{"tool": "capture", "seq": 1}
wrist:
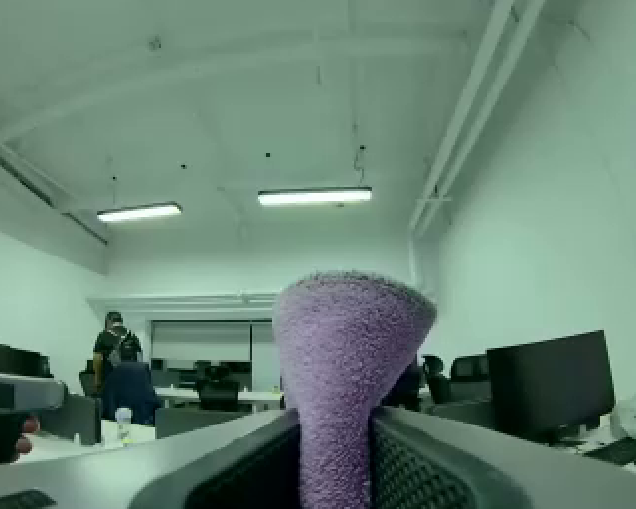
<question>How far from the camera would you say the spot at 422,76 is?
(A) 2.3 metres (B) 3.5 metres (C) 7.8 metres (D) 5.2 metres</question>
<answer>(A)</answer>
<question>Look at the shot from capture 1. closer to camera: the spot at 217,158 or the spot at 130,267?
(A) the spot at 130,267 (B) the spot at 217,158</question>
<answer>(B)</answer>
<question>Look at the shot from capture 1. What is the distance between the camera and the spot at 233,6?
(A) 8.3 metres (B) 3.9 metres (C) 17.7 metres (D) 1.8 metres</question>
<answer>(D)</answer>
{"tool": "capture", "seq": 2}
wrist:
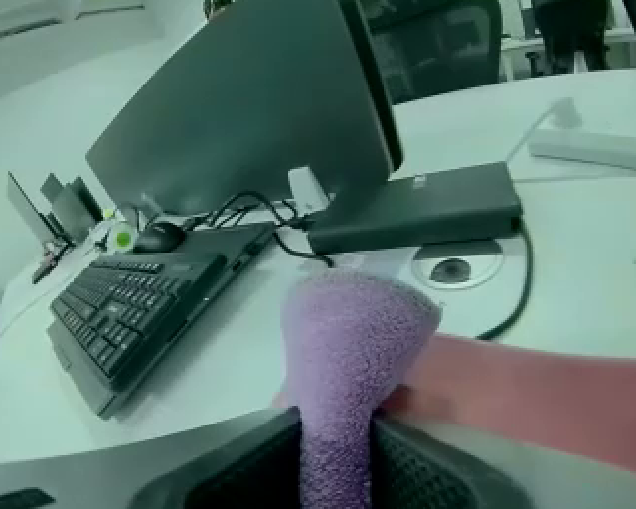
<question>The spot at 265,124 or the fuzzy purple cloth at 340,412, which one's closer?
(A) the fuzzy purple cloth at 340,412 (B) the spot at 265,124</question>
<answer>(A)</answer>
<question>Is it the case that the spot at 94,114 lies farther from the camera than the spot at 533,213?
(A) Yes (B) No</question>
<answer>(A)</answer>
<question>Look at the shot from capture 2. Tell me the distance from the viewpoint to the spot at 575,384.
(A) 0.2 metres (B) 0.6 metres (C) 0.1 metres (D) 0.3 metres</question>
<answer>(C)</answer>
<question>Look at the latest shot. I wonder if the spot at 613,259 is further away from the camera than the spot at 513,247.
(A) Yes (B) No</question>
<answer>(B)</answer>
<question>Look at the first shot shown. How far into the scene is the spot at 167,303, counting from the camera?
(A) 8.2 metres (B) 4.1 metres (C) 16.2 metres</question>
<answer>(B)</answer>
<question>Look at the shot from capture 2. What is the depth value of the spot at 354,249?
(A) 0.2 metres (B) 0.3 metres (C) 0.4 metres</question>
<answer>(B)</answer>
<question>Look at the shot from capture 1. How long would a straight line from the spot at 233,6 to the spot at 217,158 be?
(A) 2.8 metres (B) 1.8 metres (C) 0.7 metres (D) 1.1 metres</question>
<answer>(B)</answer>
